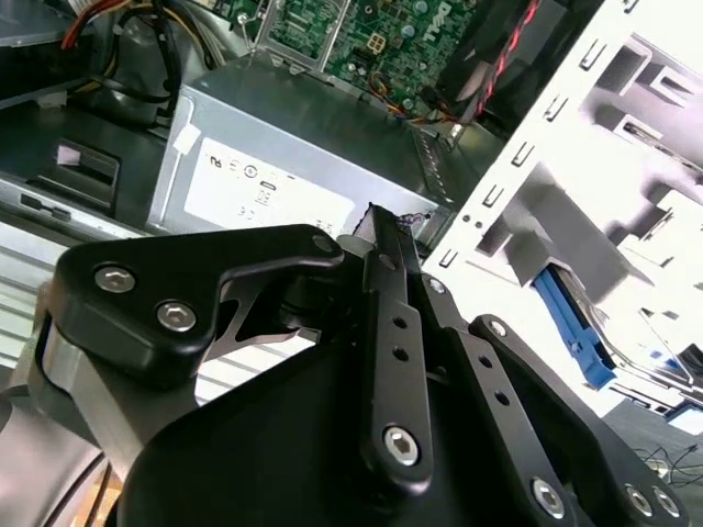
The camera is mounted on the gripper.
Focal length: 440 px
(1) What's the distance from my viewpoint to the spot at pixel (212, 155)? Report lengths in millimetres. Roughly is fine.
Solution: 208mm
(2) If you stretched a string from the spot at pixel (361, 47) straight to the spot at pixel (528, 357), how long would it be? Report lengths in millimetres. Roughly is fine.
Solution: 265mm
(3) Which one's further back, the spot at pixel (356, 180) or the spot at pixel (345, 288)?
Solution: The spot at pixel (356, 180)
